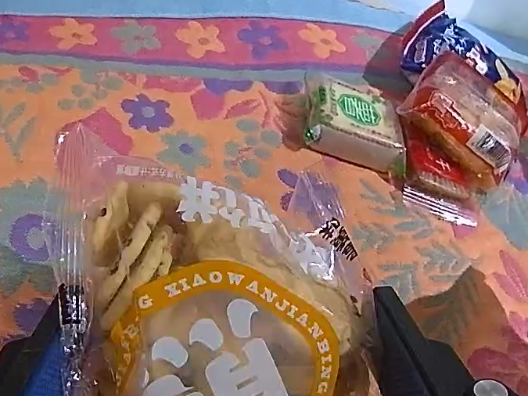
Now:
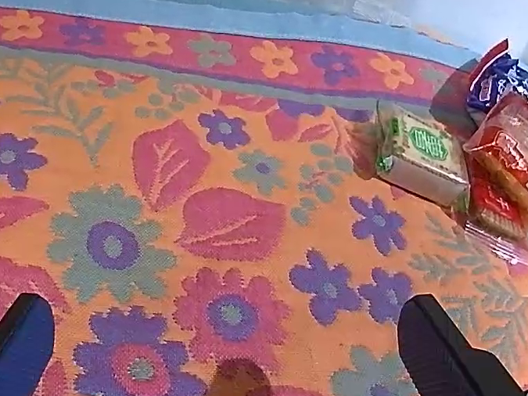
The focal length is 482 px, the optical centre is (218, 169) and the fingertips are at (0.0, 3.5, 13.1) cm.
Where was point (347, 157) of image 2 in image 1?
[275, 130]
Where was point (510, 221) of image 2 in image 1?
[452, 182]
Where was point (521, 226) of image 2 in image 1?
[465, 186]
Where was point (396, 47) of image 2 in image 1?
[326, 16]
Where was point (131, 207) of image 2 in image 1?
[53, 198]
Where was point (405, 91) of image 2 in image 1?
[337, 59]
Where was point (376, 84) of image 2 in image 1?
[306, 54]
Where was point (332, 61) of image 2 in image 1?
[259, 36]
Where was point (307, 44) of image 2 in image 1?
[234, 21]
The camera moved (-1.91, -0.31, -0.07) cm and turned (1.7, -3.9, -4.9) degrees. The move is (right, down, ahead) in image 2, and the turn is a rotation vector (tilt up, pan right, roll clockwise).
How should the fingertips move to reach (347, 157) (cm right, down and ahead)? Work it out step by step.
In image 1: (275, 130)
Lens distortion: too large to triangulate
Depth by eye: about 24.0 cm
Right of the camera: about 6.6 cm
Down from the camera: about -0.6 cm
Offset = (right, down, depth) - fingertips = (6.6, -0.6, 24.0) - (0.0, 3.5, 13.1) = (6.6, -4.1, 10.9) cm
Between the fingers? no
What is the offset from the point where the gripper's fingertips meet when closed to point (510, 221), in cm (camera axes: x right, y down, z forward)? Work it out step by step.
In image 1: (452, 182)
Lens distortion: too large to triangulate
Depth by eye: about 21.9 cm
Right of the camera: about 15.3 cm
Down from the camera: about 2.7 cm
Offset = (right, down, depth) - fingertips = (15.3, 2.7, 21.9) - (0.0, 3.5, 13.1) = (15.3, -0.8, 8.8) cm
Between the fingers? no
